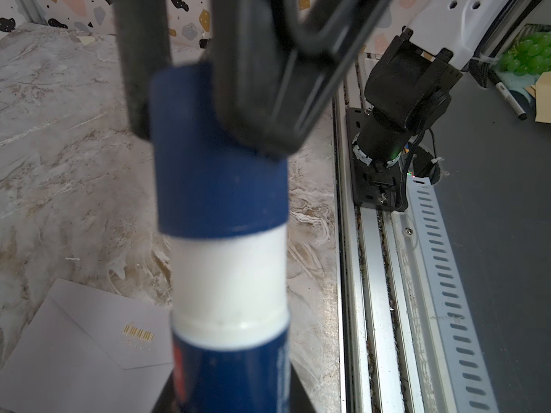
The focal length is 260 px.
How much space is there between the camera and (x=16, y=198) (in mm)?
291

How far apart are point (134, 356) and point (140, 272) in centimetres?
8.1

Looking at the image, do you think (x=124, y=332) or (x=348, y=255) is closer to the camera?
(x=124, y=332)

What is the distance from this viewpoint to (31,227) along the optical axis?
0.28 meters

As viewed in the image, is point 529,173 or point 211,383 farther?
point 529,173

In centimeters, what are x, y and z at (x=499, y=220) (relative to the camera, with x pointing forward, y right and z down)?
(40.2, 30.0, 1.9)

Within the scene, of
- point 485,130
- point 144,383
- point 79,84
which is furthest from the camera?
point 485,130

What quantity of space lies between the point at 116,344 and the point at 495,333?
0.40m

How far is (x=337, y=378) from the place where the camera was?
257 millimetres

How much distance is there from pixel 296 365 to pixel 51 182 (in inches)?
14.88

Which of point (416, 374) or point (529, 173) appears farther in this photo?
point (529, 173)

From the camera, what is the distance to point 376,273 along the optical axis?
324 mm

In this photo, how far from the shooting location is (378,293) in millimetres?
312

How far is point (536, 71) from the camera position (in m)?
0.58

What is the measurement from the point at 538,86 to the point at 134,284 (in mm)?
774

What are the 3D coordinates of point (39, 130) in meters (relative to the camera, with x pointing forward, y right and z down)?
(0.358, -0.375, -0.114)

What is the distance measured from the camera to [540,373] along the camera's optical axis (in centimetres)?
29.6

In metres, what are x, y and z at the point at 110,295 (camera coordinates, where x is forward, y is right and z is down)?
(0.252, -0.180, 0.090)

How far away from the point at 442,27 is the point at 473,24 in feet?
0.08

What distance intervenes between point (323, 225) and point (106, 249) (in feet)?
0.90

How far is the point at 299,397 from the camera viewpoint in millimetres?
61

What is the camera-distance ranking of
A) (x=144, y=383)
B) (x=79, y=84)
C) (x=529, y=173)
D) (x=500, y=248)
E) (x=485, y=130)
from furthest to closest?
(x=485, y=130), (x=529, y=173), (x=79, y=84), (x=500, y=248), (x=144, y=383)

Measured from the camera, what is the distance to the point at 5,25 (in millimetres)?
505
